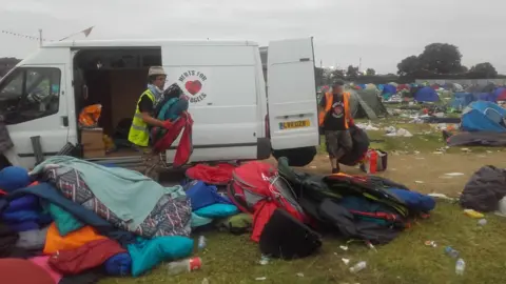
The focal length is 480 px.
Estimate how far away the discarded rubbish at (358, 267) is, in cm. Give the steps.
Opposite edges: (350, 271), (366, 262)
Actual size ≈ 17.1 cm
Size in pixels = √((366 - 350)² + (271 - 262)²) = 18 px
Distance = focal length × actual size / size in pixels = 480 × 17.1 / 18 = 456.0 cm
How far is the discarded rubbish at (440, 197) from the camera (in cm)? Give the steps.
Opposite edges: (427, 194), (454, 199)
Actual size ≈ 38.8 cm
Size in pixels = √((454 - 427)² + (199 - 194)²) = 27 px
Distance = focal length × actual size / size in pixels = 480 × 38.8 / 27 = 689.8 cm
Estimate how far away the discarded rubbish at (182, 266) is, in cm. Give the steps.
Opposite edges: (167, 269), (201, 262)
Actual size ≈ 32.7 cm
Size in pixels = √((201 - 167)² + (269 - 262)²) = 35 px
Distance = focal length × actual size / size in pixels = 480 × 32.7 / 35 = 448.5 cm
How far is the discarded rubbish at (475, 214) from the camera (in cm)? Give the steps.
Opposite edges: (463, 210), (483, 217)
Actual size ≈ 26.2 cm
Size in pixels = √((483 - 463)² + (217 - 210)²) = 21 px
Distance = focal length × actual size / size in pixels = 480 × 26.2 / 21 = 598.9 cm
